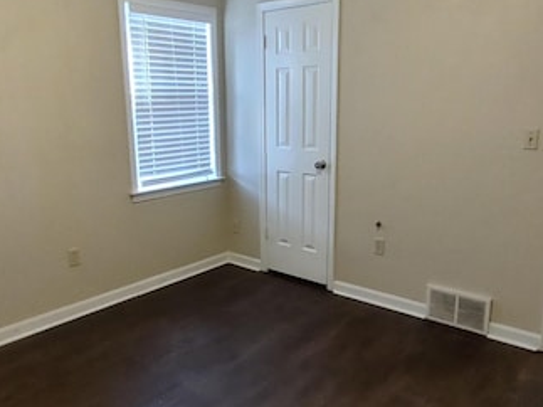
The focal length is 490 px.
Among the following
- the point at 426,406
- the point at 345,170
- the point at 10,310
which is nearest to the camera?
the point at 426,406

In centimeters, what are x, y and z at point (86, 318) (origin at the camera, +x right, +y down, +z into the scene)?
(-122, 76, 321)

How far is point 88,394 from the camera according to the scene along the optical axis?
2.38m

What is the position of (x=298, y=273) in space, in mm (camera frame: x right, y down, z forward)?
(208, 549, 3862)

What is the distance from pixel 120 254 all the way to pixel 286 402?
1.71 meters

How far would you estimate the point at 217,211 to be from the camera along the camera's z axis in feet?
13.6

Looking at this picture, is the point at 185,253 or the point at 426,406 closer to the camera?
the point at 426,406

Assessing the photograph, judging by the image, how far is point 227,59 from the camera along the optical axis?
3.96 meters

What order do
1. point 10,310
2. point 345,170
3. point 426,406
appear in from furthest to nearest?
point 345,170, point 10,310, point 426,406

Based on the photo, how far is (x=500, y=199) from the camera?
2822 mm

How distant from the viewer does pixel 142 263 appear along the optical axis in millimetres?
3607

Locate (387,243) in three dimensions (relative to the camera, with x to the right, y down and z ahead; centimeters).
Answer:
(78, 27, 333)

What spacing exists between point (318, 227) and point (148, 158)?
1.34 metres

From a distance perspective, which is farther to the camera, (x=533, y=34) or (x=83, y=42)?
(x=83, y=42)

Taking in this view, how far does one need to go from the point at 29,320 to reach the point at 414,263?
246cm

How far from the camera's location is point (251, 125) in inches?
155

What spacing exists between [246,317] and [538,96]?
2.13m

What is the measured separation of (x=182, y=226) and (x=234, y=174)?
64 centimetres

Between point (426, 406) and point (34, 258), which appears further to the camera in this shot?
point (34, 258)

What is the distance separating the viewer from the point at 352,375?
2.54m

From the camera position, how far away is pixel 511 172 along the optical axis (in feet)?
9.04

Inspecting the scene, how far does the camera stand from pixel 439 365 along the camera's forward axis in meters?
2.64

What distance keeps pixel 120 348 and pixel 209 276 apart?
4.06 feet
